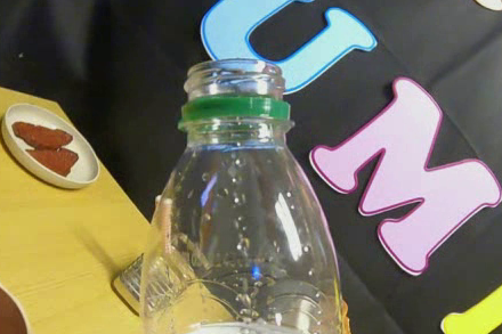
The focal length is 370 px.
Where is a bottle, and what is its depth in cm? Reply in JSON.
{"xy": [241, 274], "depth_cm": 9.2}
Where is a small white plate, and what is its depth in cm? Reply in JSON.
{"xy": [33, 114], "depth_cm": 60.2}
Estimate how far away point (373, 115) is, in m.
0.667
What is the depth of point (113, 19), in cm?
72.9
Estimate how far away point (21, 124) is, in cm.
54.6
